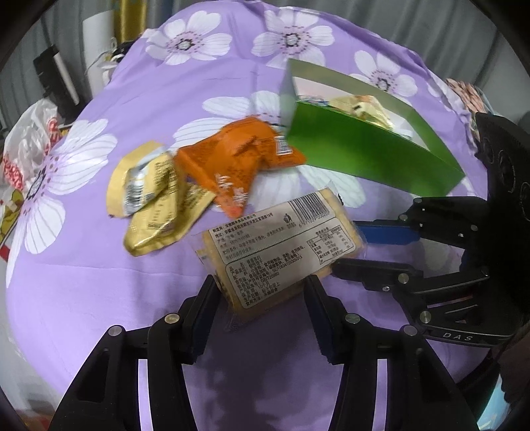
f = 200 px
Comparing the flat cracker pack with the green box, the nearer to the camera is the flat cracker pack.
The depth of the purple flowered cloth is ten inches.
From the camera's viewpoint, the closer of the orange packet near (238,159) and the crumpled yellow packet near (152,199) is the crumpled yellow packet.
